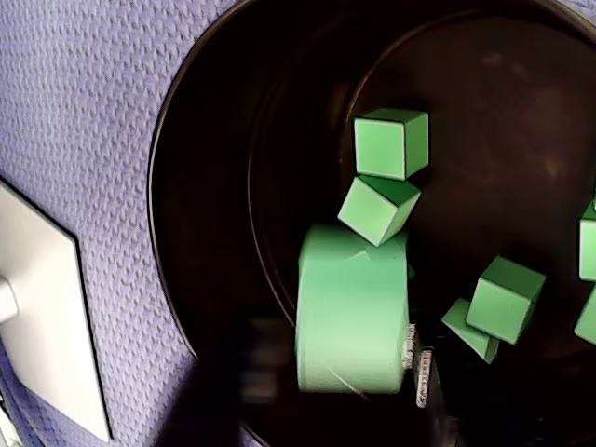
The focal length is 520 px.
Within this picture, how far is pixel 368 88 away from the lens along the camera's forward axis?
184 millimetres

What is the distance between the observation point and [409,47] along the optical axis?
0.172 meters

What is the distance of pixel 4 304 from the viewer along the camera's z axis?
33.4 centimetres
